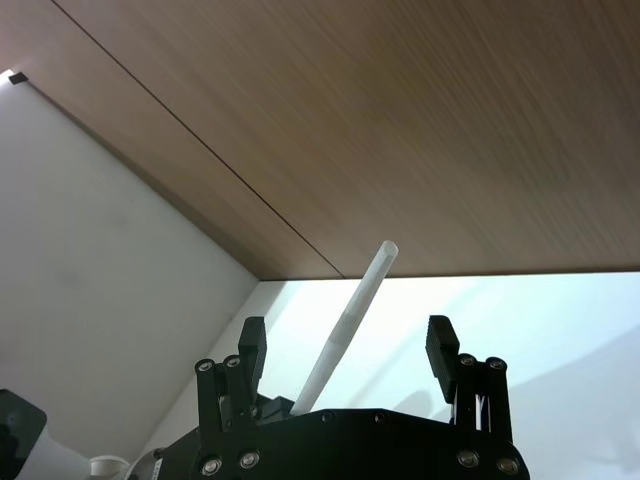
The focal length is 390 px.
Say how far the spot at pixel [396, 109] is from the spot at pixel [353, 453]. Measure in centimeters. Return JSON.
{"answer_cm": 32.2}
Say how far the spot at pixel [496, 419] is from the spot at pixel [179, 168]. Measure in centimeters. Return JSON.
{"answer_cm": 70.9}
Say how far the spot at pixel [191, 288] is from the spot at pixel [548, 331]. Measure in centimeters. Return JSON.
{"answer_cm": 76.7}
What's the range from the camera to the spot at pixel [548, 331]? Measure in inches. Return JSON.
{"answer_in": 15.3}
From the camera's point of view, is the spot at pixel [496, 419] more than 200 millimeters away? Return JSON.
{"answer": false}
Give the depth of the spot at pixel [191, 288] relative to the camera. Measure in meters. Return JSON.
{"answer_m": 0.937}
